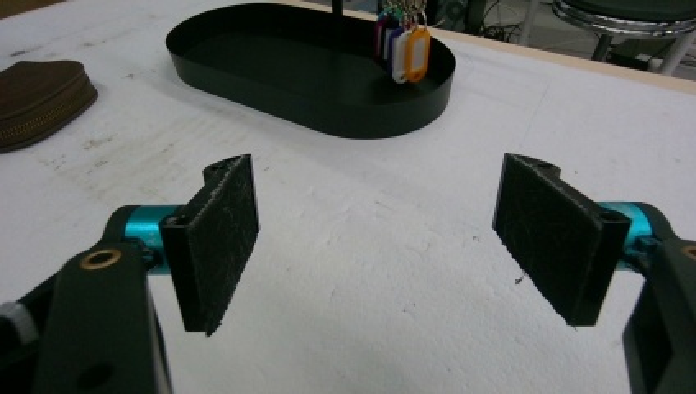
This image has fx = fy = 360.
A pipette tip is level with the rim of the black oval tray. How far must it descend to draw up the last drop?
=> Approx. 1.1 inches
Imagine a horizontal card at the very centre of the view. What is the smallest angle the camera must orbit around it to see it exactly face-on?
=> Approx. 44°
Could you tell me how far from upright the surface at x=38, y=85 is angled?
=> Approx. 89°
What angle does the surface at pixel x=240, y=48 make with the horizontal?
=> Approx. 1°
